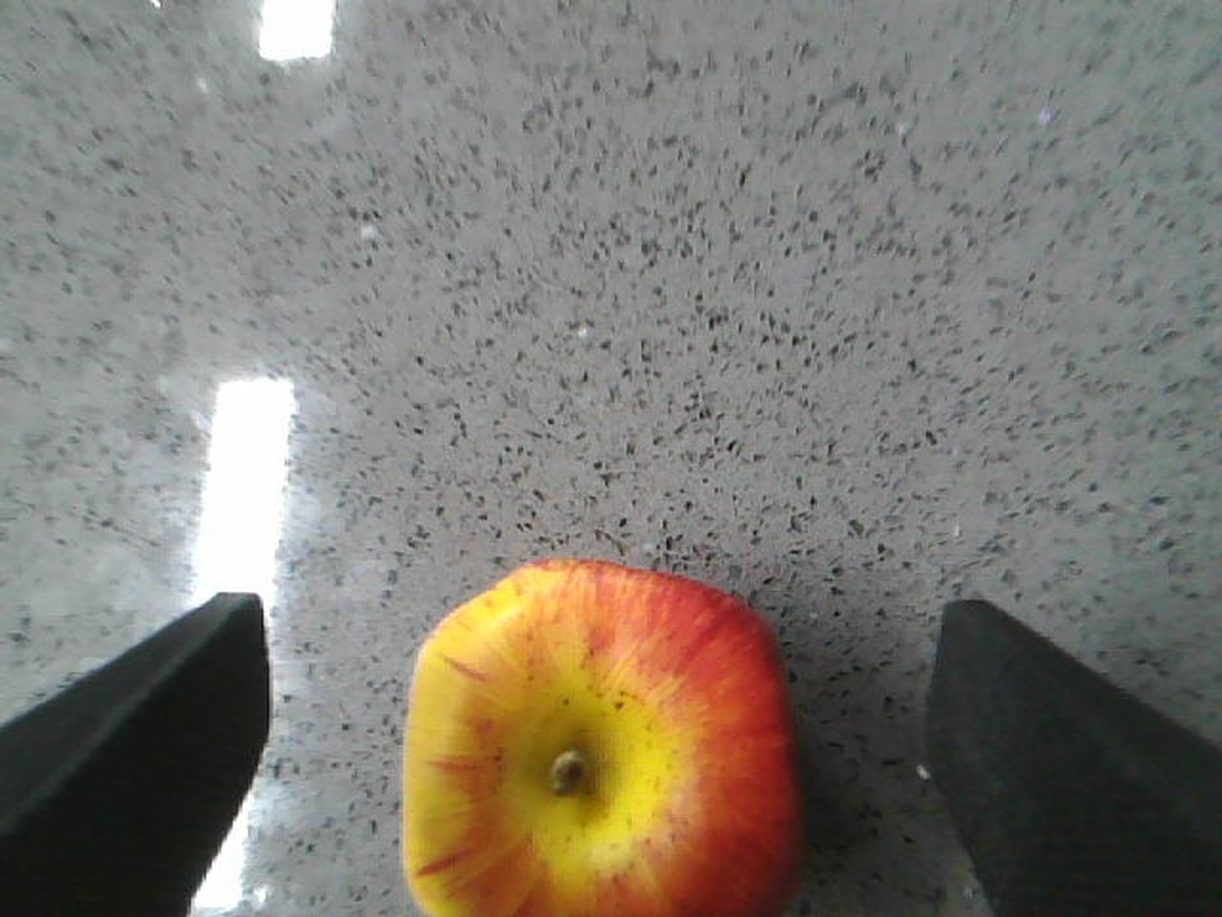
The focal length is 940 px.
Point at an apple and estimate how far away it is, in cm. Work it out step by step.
Position in the image: (600, 755)
Edges: (405, 737), (793, 737)
Apparent size = 793 - 405 = 388 px
Actual size: about 5.9 cm
Depth = focal length * actual size / apparent size = 940 * 5.9 / 388 = 14.3 cm
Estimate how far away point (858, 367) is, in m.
0.22
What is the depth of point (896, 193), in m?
0.23
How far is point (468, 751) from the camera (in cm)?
14.1
